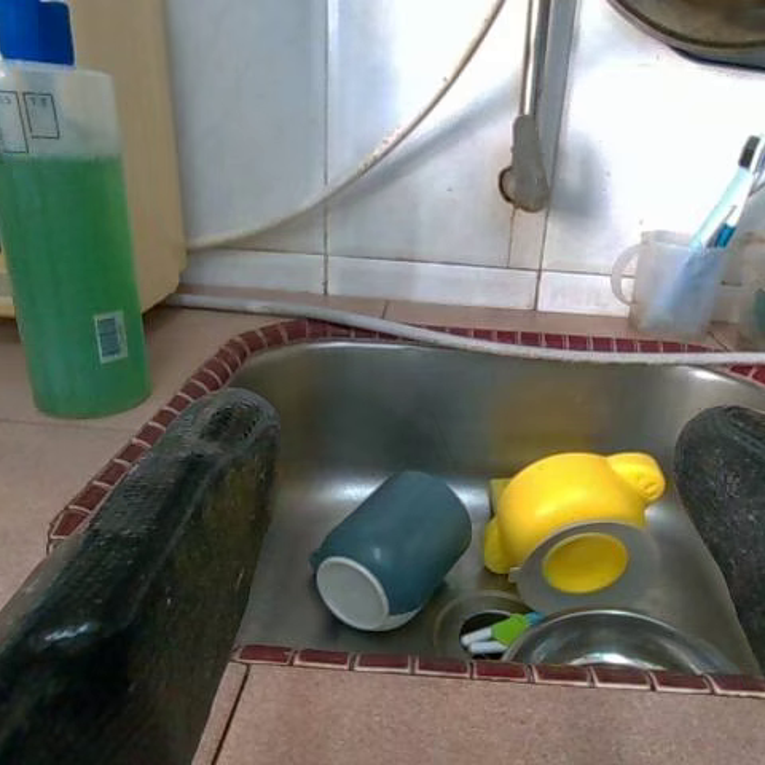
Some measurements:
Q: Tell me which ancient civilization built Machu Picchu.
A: Machu Picchu was built by the Inca civilization.
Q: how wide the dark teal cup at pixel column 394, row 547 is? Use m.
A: 0.078m
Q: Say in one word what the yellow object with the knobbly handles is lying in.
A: Sink
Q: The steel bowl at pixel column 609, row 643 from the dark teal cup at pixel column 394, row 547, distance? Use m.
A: 0.145m
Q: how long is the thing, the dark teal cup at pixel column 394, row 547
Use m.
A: 0.115m
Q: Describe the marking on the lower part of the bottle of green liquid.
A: There is a small rectangular barcode label on it.
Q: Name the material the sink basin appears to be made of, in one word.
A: Metal
